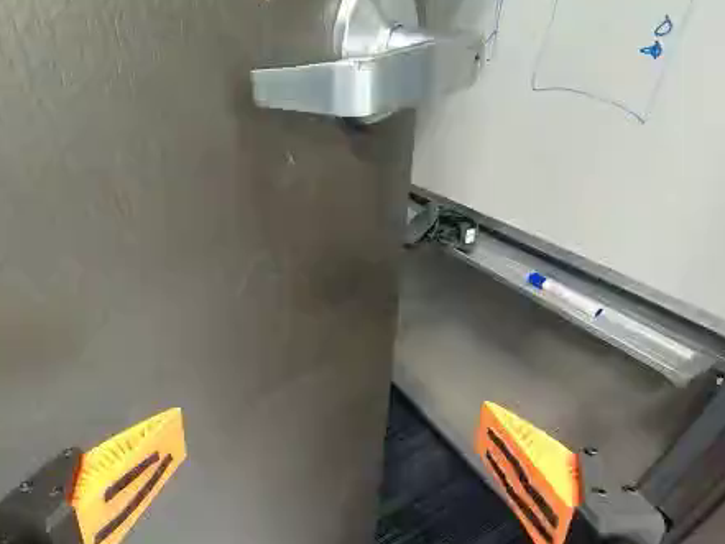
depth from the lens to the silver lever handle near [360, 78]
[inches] 7.5 inches.
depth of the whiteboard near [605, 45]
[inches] 22.3 inches.
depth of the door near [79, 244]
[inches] 6.3 inches.
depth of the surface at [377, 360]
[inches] 18.2 inches.
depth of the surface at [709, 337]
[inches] 21.3 inches.
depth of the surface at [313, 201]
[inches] 11.1 inches.
